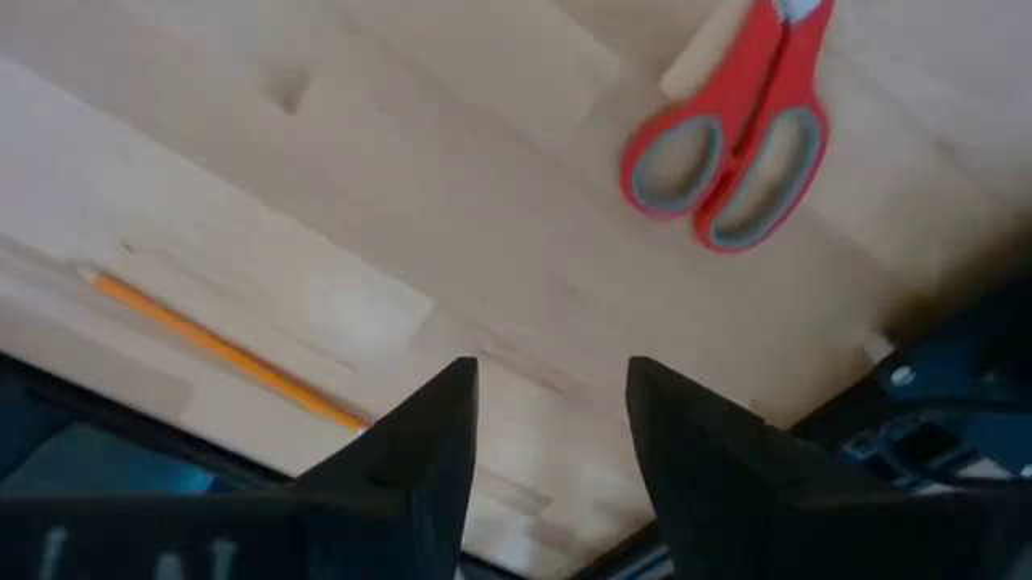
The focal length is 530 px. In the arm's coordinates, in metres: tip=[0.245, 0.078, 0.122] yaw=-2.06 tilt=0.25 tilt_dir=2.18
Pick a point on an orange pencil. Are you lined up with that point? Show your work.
Orange pencil: at (316, 403)
Spot straight below the gripper: (574, 158)
Gap right in the picture ~ -0.141 m
Gap up in the picture ~ -0.152 m
Picture right, in the arm's axes = (cos(yaw), sin(yaw)) = (cos(-2.06), sin(-2.06)) = (-0.470, -0.883)
Picture up, in the arm's axes = (-sin(yaw), cos(yaw)) = (0.883, -0.470)
Move = gap right * picture right + gap up * picture up = -0.141 * (-0.470, -0.883) + (-0.152) * (0.883, -0.470) = (-0.068, 0.196) m
Target = tip + move = (0.245, 0.078) + (-0.068, 0.196) = (0.177, 0.274) m
Distance to move = sqrt((-0.068)**2 + 0.196**2) = 0.207 m
Lined up (within 0.02 m)? 0.207 >= 0.02, so no
